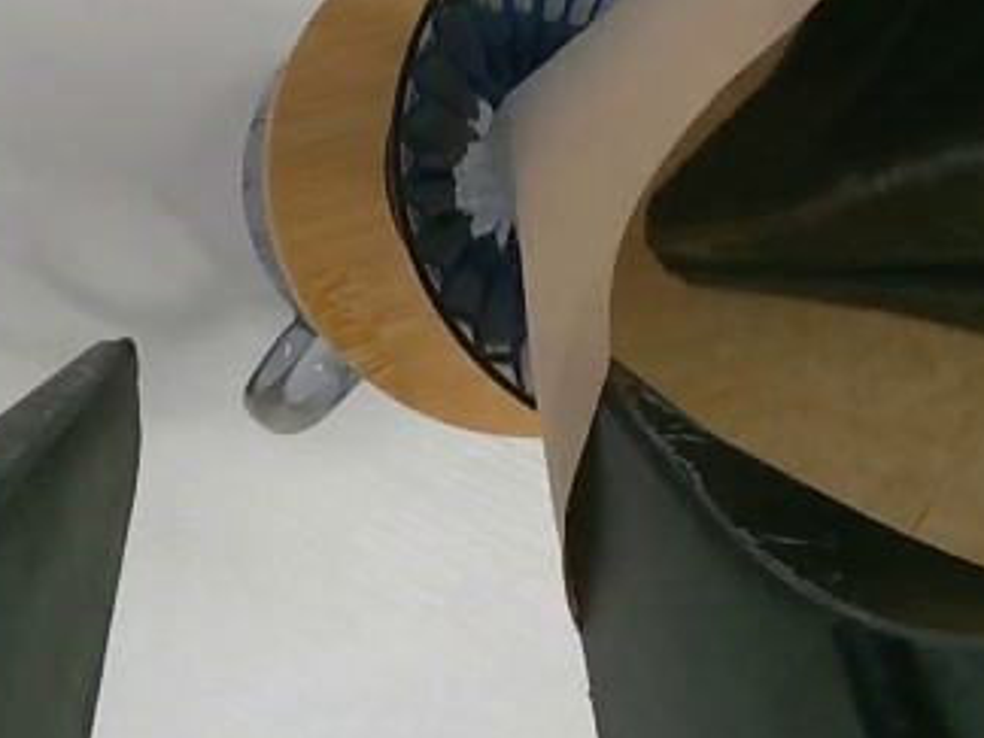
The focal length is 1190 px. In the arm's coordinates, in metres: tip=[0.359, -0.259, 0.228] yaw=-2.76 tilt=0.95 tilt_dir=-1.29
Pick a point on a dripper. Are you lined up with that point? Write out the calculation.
Dripper: pixel (472, 156)
Going straight down, the gripper lands at: (253, 326)
Offset right in the image: about 0.028 m
Offset up in the image: about 0.031 m
Image right, in the arm's axes = (cos(yaw), sin(yaw)) = (cos(-2.76), sin(-2.76)) = (-0.928, -0.372)
Image up, in the arm's axes = (-sin(yaw), cos(yaw)) = (0.372, -0.928)
Move = offset right * image right + offset up * image up = 0.028 * (-0.928, -0.372) + 0.031 * (0.372, -0.928) = (-0.014, -0.039) m
Goal = tip + move = (0.359, -0.259) + (-0.014, -0.039) = (0.345, -0.298) m
Length of the move = sqrt((-0.014)^2 + (-0.039)^2) = 0.041 m
Lined up (within 0.02 m)? 0.041 >= 0.02, so no
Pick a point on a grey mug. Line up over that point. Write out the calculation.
Grey mug: pixel (287, 365)
Going straight down, the gripper lands at: (253, 326)
Offset right in the image: about 0.009 m
Offset up in the image: about -0.012 m
Image right, in the arm's axes = (cos(yaw), sin(yaw)) = (cos(-2.76), sin(-2.76)) = (-0.928, -0.372)
Image up, in the arm's axes = (-sin(yaw), cos(yaw)) = (0.372, -0.928)
Move = offset right * image right + offset up * image up = 0.009 * (-0.928, -0.372) + (-0.012) * (0.372, -0.928) = (-0.013, 0.008) m
Goal = tip + move = (0.359, -0.259) + (-0.013, 0.008) = (0.346, -0.251) m
Length of the move = sqrt((-0.013)^2 + 0.008^2) = 0.015 m
Lined up before moving (within 0.02 m)? 0.015 < 0.02, so yes
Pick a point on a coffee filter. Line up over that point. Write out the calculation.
Coffee filter: pixel (800, 384)
Going straight down, the gripper lands at: (253, 326)
Offset right in the image: about 0.074 m
Offset up in the image: about -0.006 m
Image right, in the arm's axes = (cos(yaw), sin(yaw)) = (cos(-2.76), sin(-2.76)) = (-0.928, -0.372)
Image up, in the arm's axes = (-sin(yaw), cos(yaw)) = (0.372, -0.928)
Move = offset right * image right + offset up * image up = 0.074 * (-0.928, -0.372) + (-0.006) * (0.372, -0.928) = (-0.071, -0.022) m
Goal = tip + move = (0.359, -0.259) + (-0.071, -0.022) = (0.288, -0.281) m
Length of the move = sqrt((-0.071)^2 + (-0.022)^2) = 0.074 m
Lined up before moving (within 0.02 m)? 0.074 >= 0.02, so no
